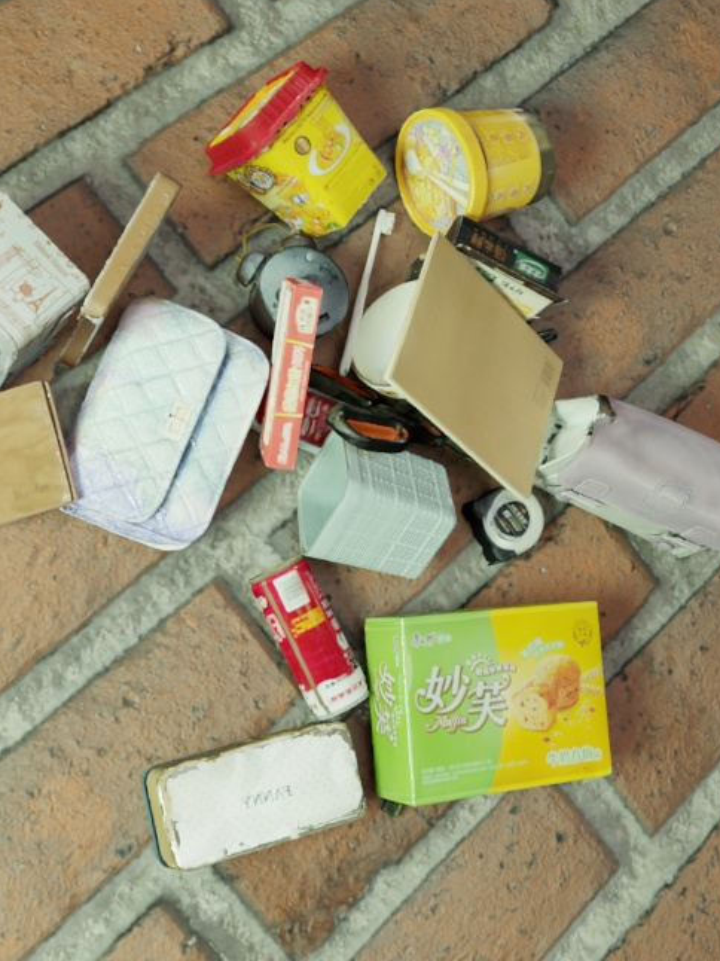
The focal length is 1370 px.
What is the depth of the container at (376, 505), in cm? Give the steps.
Endpoints: (297, 489), (454, 528)
Actual size ≈ 13.9 cm
Size in pixels = √((454 − 297)² + (528 − 489)²) = 162 px
Distance = focal length × actual size / size in pixels = 1370 × 13.9 / 162 = 117.5 cm
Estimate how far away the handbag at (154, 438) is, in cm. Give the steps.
Endpoints: (210, 317), (121, 537)
Actual size ≈ 19.6 cm
Size in pixels = √((210 − 121)² + (537 − 317)²) = 237 px
Distance = focal length × actual size / size in pixels = 1370 × 19.6 / 237 = 113.3 cm
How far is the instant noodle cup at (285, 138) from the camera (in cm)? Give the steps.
Endpoints: (246, 101), (362, 206)
Actual size ≈ 13.9 cm
Size in pixels = √((362 − 246)² + (206 − 101)²) = 156 px
Distance = focal length × actual size / size in pixels = 1370 × 13.9 / 156 = 122.1 cm
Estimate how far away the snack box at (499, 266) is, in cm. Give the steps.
Endpoints: (463, 216), (553, 306)
Actual size ≈ 11.6 cm
Size in pixels = √((553 − 463)² + (306 − 216)²) = 127 px
Distance = focal length × actual size / size in pixels = 1370 × 11.6 / 127 = 125.1 cm
